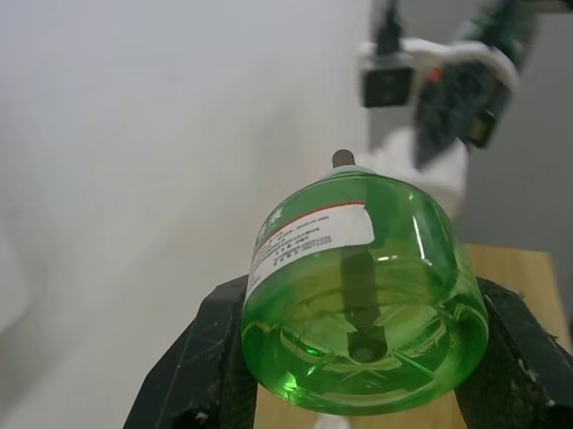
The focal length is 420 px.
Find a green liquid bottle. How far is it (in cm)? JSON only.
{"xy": [365, 320], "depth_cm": 6.8}
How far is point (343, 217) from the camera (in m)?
0.07
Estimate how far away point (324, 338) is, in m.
0.07
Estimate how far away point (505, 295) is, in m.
0.07
